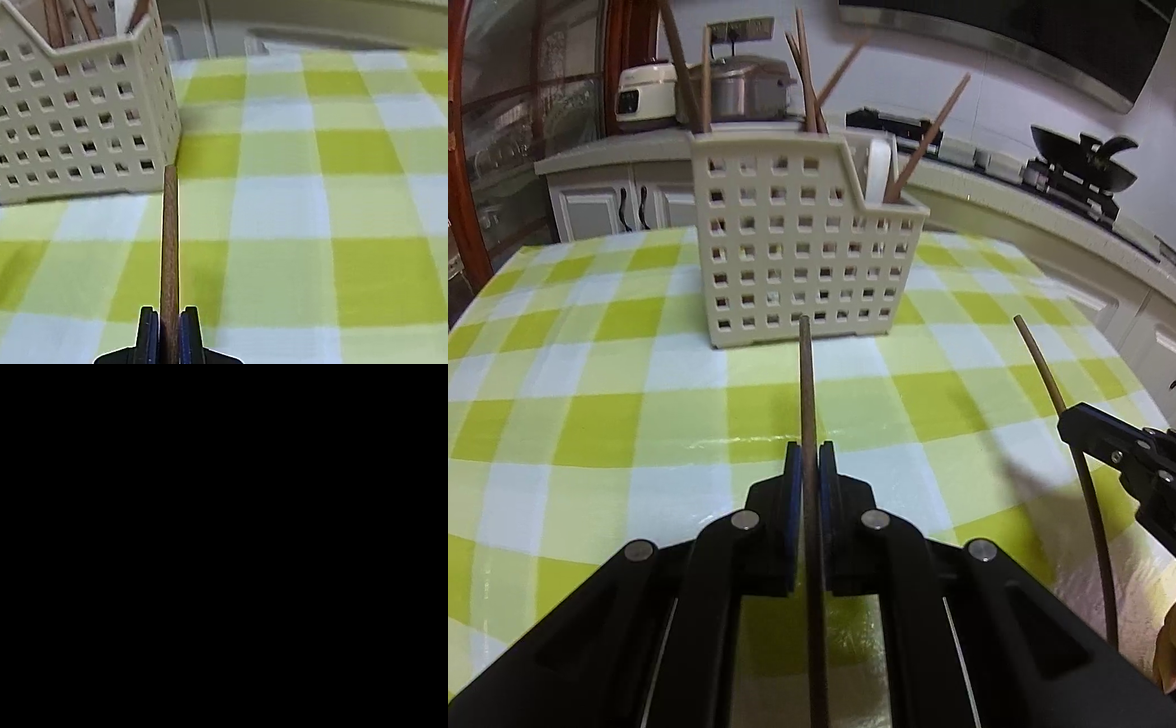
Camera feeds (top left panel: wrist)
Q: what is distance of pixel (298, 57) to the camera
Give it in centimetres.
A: 44.3 cm
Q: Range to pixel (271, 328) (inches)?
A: 7.4 in
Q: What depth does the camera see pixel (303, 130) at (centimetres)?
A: 32.3 cm
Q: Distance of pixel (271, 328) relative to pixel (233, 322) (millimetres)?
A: 18 mm
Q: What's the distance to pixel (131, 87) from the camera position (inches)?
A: 9.1 in
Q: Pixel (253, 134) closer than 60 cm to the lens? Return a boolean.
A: true
